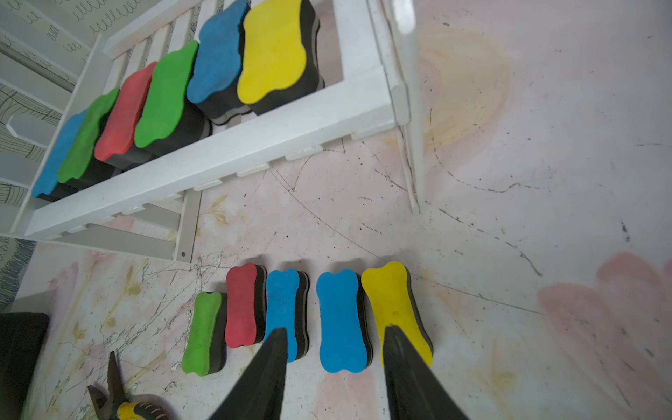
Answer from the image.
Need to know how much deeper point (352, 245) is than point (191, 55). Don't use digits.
Eight centimetres
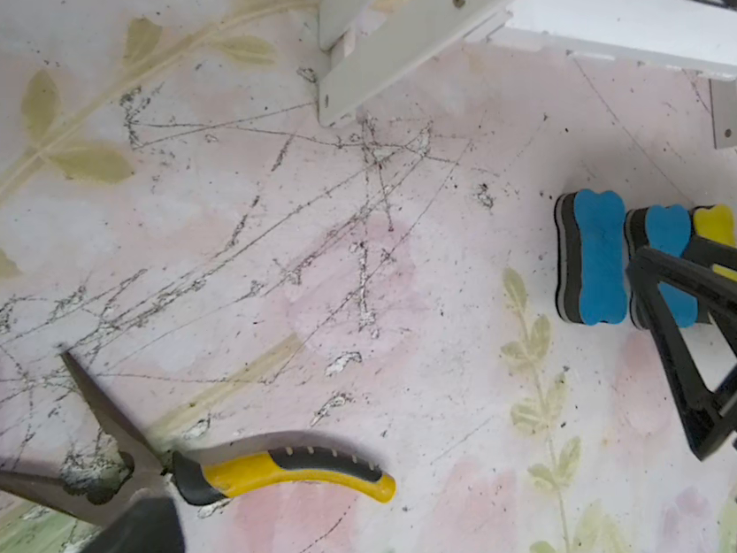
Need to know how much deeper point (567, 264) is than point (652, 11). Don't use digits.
Fifteen centimetres
